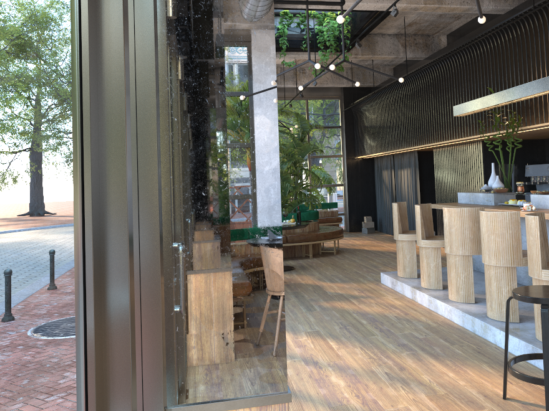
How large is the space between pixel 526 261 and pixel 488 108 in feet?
9.44

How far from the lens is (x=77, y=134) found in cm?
88

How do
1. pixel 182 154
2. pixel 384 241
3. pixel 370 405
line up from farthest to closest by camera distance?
pixel 384 241
pixel 370 405
pixel 182 154

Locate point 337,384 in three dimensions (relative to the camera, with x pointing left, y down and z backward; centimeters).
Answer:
(-46, 127, -406)

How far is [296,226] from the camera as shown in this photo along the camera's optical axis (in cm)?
894

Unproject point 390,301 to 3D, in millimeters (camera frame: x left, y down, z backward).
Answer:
(-1364, 1130, -6550)

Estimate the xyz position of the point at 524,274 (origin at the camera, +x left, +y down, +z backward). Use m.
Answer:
(-2.89, 0.80, -6.28)

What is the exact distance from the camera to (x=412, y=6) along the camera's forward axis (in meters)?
7.78

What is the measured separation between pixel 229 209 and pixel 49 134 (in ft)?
3.63

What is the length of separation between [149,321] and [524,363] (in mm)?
3462

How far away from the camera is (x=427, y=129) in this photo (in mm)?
10258

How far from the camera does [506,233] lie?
4.73 m

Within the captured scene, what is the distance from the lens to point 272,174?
1.83 m

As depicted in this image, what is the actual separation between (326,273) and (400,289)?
1992mm

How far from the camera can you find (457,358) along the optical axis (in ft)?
14.5

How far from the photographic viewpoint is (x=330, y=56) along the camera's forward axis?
1095cm

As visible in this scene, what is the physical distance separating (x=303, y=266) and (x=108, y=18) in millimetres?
8745

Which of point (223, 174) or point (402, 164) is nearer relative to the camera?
point (223, 174)

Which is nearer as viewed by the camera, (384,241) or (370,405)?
(370,405)

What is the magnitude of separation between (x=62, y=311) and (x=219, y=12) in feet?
4.16

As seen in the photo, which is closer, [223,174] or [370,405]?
[223,174]

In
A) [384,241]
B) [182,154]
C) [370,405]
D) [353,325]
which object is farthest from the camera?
[384,241]

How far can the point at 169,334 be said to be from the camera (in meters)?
1.80
